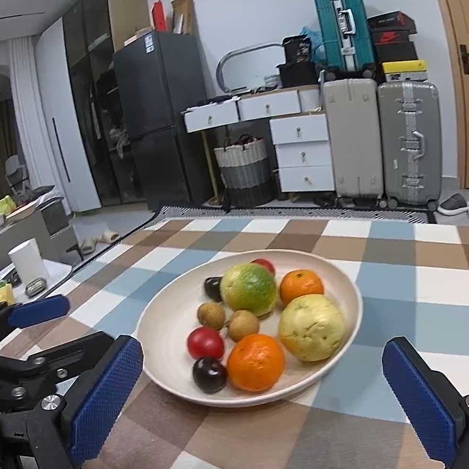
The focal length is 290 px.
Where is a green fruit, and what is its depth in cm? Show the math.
Location: (247, 287)
Edge pixels: (220, 281), (276, 294)
Size in the image = √((276 − 220)² + (294 − 281)²) = 57 px
Real size ≈ 4.9 cm
Depth = focal length × real size / size in the image = 290 × 4.9 / 57 = 24.9 cm
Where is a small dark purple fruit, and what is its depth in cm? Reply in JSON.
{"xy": [210, 376], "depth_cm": 19.0}
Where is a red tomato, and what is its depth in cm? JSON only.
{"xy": [205, 341], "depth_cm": 21.3}
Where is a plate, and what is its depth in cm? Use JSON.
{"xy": [168, 320], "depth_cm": 27.7}
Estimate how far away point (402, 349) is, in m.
0.10
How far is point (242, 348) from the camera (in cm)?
19.0
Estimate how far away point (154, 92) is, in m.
1.79
